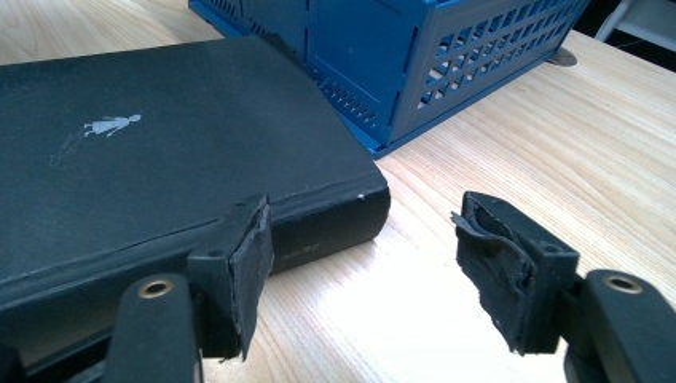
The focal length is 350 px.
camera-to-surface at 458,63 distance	220 mm
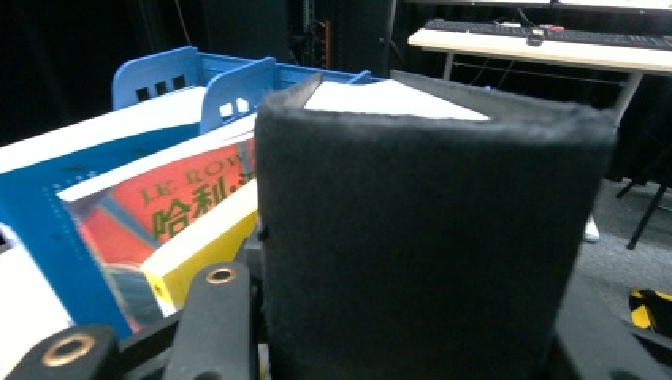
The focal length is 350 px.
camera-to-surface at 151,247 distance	199 mm
